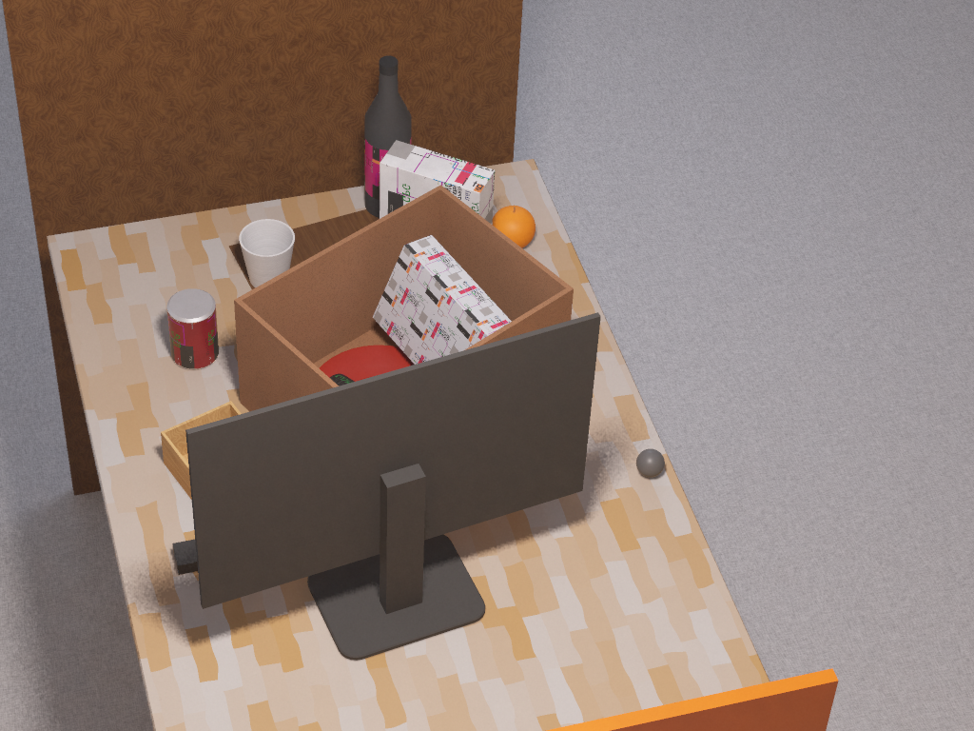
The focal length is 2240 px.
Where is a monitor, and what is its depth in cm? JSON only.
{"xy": [391, 483], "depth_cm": 295.3}
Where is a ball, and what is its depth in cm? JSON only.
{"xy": [650, 463], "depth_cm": 332.0}
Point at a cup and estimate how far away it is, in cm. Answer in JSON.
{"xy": [266, 249], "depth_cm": 361.6}
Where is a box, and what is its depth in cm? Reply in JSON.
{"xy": [435, 305], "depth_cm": 335.3}
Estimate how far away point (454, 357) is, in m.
2.864
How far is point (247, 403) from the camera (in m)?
3.402
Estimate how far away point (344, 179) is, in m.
3.953
